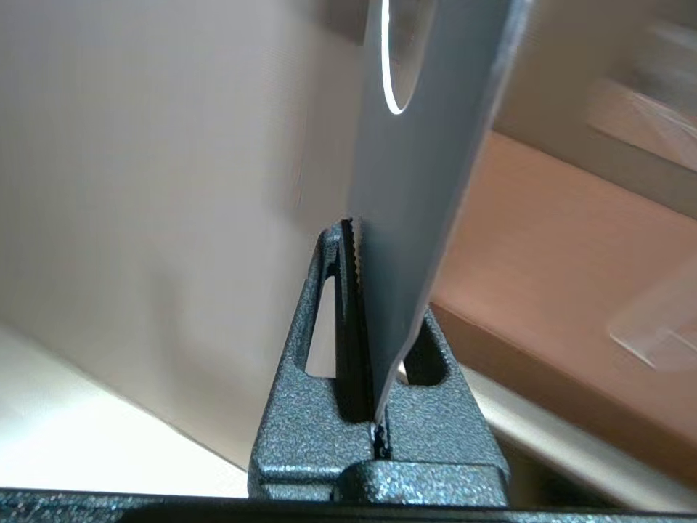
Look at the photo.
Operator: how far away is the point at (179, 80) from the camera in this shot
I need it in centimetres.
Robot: approx. 33.6 centimetres
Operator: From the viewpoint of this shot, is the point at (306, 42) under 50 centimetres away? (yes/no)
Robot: yes
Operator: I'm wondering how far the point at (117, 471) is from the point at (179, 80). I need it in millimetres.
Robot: approx. 772 millimetres
